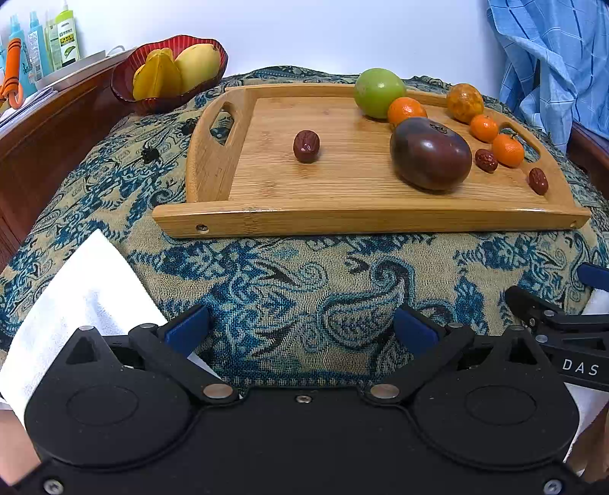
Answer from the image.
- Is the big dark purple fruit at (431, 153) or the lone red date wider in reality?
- the big dark purple fruit
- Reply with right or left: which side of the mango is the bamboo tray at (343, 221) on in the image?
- right
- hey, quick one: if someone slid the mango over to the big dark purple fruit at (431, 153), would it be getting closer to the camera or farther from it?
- closer
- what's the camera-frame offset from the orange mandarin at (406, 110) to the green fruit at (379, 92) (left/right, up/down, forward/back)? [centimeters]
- 2.0 cm to the left, 3.0 cm up and 2.1 cm forward
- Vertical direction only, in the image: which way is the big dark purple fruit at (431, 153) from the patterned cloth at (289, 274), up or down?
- up
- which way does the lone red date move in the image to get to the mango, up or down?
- up
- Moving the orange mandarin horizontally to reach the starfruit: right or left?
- left
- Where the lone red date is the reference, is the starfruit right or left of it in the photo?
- left
